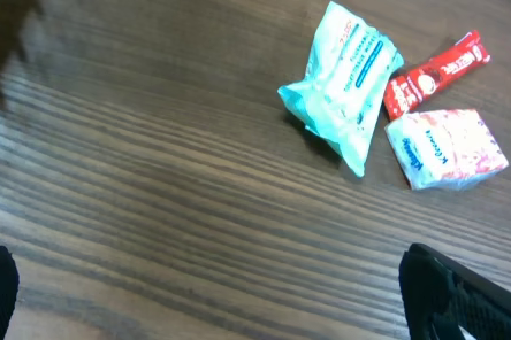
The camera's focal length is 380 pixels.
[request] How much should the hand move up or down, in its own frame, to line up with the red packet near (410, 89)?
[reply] 0.031 m down
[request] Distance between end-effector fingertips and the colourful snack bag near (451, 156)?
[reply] 0.243 m
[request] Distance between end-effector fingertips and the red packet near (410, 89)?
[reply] 0.281 m
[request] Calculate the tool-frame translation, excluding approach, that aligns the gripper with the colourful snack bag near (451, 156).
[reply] 0.173 m right; 0.059 m down
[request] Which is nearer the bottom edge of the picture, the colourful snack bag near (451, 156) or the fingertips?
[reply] the fingertips
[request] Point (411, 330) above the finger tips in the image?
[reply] no
